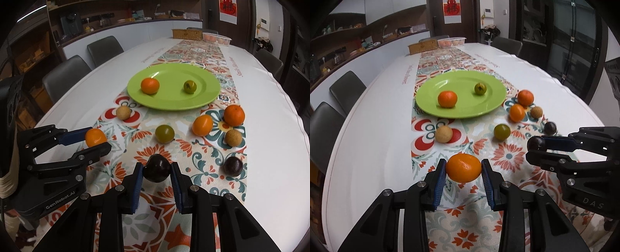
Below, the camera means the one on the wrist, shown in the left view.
Which of these is closer to the viewer: the dark plum at <157, 168> or the green fruit at <164, 134>?
Of the dark plum at <157, 168> and the green fruit at <164, 134>, nearest the camera position is the dark plum.
How far is the spot at <188, 215> from where the picture was taken? Roughly is fine.
The spot at <188, 215> appears at a camera distance of 12 centimetres.
How far do you reckon the dark plum at <157, 168> is from the green fruit at <164, 134>? Roughly is fine.
The Euclidean distance from the dark plum at <157, 168> to the green fruit at <164, 134> measures 7 centimetres.
Tell me: the spot at <199, 45> or the spot at <249, 194>, which is nearer the camera?
Of the spot at <199, 45> and the spot at <249, 194>, the lower depth value goes to the spot at <249, 194>.
distance from camera to the spot at <200, 72>? Roughly is fine.
Relative to the camera, the spot at <200, 72> sits at a depth of 28 centimetres.
How far from the camera would you say the spot at <197, 163> is? Roughly is fine.
Measured from the camera, the spot at <197, 163> is 16 centimetres away.
The spot at <139, 122> closer than the spot at <238, 151>?
No
What is the direct line distance between the spot at <197, 163> and the spot at <199, 45>? Roughly is fine.
The distance separating the spot at <197, 163> and the spot at <199, 45> is roughly 81 centimetres.
